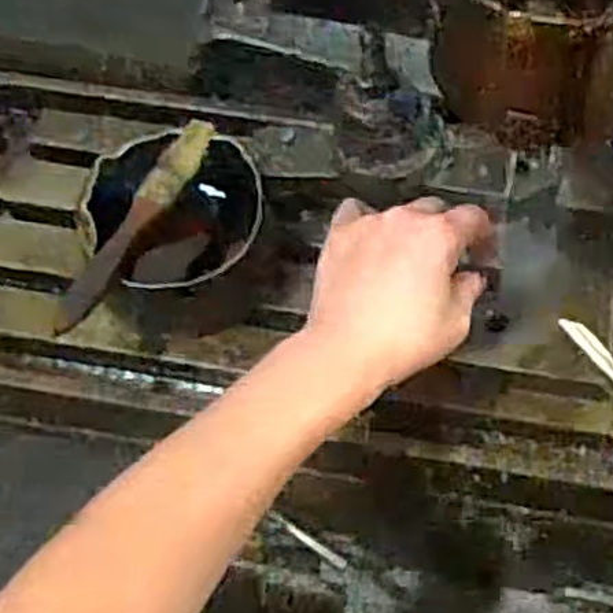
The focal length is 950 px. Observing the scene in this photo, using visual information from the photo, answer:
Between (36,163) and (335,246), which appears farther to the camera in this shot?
(36,163)

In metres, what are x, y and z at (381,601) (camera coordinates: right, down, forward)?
(0.051, 0.194, 0.626)

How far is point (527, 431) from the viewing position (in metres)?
0.517

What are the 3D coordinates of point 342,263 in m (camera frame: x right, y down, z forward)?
(0.018, -0.020, 0.454)

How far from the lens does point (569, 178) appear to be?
1.736 ft

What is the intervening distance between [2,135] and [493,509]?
410mm

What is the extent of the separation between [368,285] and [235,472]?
0.111 meters

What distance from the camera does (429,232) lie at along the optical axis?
0.444 metres

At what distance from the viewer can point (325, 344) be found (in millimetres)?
411

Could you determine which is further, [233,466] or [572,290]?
[572,290]

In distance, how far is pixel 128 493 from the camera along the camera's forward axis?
0.353 m

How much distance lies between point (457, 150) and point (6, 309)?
0.321 m

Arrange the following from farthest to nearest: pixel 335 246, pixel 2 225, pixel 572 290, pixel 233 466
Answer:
pixel 2 225 > pixel 572 290 > pixel 335 246 > pixel 233 466

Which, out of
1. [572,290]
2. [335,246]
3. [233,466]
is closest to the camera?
[233,466]

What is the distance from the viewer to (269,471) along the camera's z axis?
37.9cm

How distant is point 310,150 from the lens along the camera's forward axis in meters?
0.590

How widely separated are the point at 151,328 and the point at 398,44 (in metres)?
0.210

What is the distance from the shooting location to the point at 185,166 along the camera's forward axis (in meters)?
0.551

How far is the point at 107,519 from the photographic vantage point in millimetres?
342

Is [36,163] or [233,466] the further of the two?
[36,163]

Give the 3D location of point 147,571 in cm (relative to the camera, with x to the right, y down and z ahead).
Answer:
(-5.2, 8.8, 32.8)

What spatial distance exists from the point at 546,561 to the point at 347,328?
0.280 m

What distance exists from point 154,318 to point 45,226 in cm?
16.2
